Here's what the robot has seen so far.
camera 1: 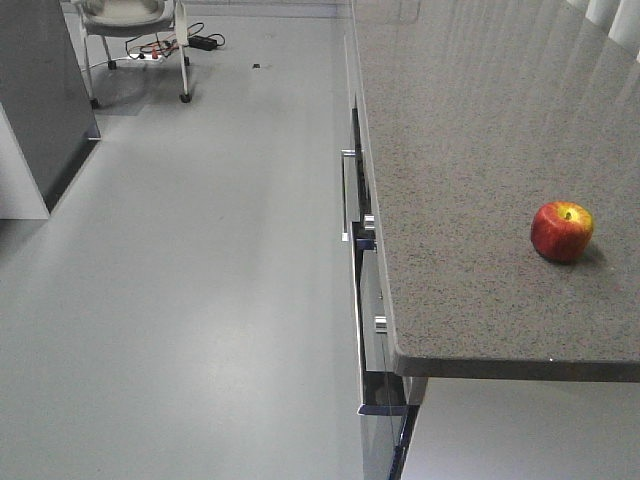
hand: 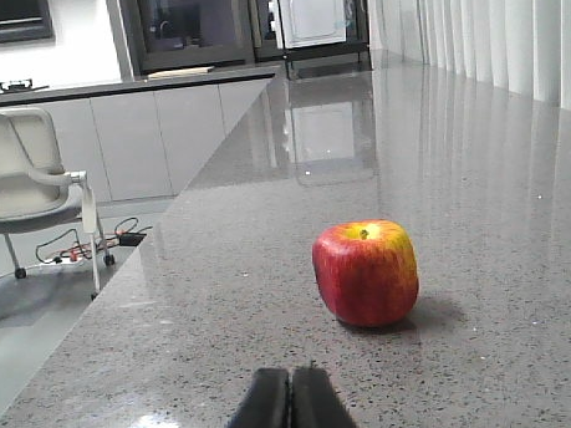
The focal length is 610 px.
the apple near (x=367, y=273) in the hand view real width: 6.5 centimeters
